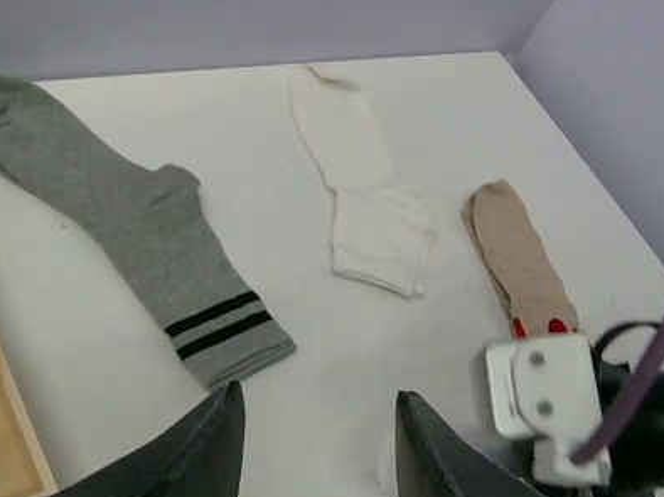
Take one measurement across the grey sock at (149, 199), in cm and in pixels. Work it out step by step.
Real span ≈ 9.0 cm
Opposite edges: (101, 246), (181, 168)
Apparent span = √((181 − 101)² + (246 − 168)²) = 112 px
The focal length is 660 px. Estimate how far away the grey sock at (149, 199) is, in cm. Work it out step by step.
Distance from the camera = focal length × real span / apparent span = 660 × 9.0 / 112 = 53.0 cm
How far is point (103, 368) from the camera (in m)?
0.444
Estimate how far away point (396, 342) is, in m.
0.551
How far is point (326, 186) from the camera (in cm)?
60.8
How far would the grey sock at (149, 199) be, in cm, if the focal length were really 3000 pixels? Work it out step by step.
Distance from the camera = focal length × real span / apparent span = 3000 × 9.0 / 112 = 241.1 cm
